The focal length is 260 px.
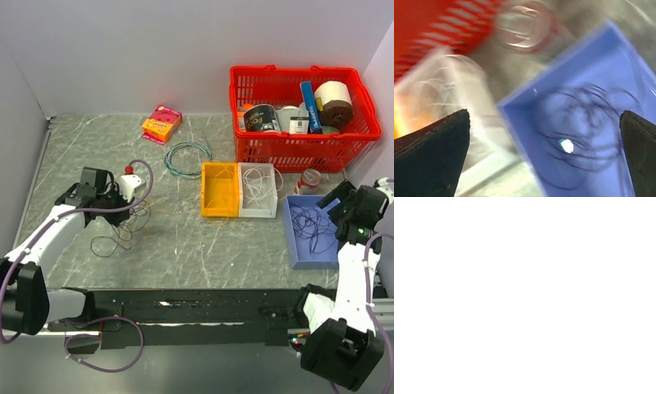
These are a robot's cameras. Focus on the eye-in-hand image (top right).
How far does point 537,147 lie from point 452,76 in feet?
0.475

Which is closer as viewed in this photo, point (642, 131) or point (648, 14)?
point (642, 131)

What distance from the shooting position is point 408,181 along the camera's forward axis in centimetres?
9.4

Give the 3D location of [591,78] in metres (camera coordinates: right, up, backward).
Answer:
(0.088, 0.027, -0.341)

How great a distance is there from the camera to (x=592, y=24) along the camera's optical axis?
354 mm

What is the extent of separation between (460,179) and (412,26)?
0.208 metres

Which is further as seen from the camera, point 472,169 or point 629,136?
point 472,169

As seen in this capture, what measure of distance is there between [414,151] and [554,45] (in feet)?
0.765

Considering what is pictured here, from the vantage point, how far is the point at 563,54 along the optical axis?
33.5cm

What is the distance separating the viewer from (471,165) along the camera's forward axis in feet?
1.222

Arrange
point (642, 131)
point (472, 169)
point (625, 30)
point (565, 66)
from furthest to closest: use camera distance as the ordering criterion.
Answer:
point (472, 169) → point (625, 30) → point (565, 66) → point (642, 131)

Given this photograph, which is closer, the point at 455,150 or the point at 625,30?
the point at 455,150

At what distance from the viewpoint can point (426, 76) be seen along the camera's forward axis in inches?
15.45

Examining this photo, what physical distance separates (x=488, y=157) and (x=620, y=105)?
0.607 ft

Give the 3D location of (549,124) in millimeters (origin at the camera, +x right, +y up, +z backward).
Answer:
(34, -35, -360)

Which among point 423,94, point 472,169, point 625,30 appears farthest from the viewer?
point 423,94

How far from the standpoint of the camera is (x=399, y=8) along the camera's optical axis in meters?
0.289

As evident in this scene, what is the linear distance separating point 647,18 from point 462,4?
0.777 feet

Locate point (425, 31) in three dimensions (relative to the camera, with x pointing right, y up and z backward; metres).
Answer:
(-0.124, 0.086, -0.340)

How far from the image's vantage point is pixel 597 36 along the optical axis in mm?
280

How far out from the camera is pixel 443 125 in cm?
12.2

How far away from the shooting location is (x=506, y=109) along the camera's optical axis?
1.077 ft

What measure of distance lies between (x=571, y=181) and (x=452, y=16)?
0.261 meters
